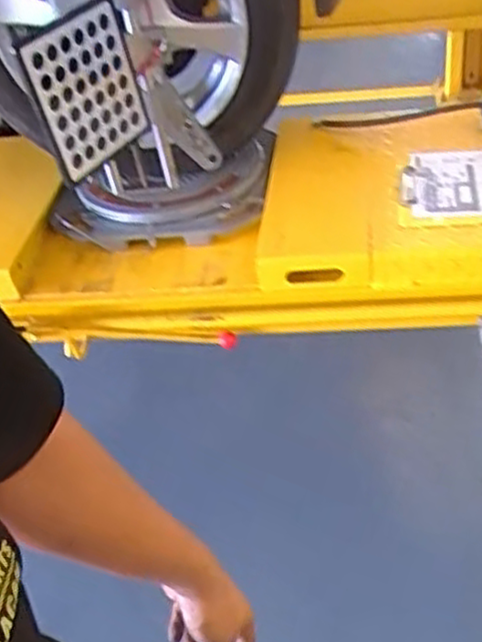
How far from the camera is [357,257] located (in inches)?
41.19

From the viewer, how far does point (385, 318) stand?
3.686 feet

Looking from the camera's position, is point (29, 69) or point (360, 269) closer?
point (29, 69)

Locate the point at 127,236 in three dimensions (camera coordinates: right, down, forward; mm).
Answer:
(-179, -130, 1241)

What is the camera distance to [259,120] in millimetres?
1320

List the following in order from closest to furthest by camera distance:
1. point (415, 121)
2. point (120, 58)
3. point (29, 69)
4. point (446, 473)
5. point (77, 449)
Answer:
point (77, 449)
point (29, 69)
point (120, 58)
point (415, 121)
point (446, 473)

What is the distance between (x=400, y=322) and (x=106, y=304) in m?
0.455

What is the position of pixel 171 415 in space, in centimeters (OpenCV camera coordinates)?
(-20.6, 28.9, 221.4)

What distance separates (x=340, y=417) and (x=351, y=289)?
0.969 metres

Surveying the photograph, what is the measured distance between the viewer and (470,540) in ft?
5.210

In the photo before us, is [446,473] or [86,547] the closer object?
[86,547]

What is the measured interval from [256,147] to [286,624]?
116.4cm

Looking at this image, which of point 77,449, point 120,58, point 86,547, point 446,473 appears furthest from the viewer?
point 446,473

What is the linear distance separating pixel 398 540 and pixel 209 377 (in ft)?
2.463

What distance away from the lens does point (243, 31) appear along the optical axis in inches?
45.63

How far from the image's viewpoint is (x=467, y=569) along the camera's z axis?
5.180 ft

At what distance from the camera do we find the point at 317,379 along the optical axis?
6.703 feet

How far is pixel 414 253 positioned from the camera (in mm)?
1075

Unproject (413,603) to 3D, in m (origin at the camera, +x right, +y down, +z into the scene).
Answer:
(0.412, 0.679, 1.656)

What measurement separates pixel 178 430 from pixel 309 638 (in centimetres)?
74.8

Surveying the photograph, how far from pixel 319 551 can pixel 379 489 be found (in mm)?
233

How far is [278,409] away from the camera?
2113 mm

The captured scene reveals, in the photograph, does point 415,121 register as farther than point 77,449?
Yes
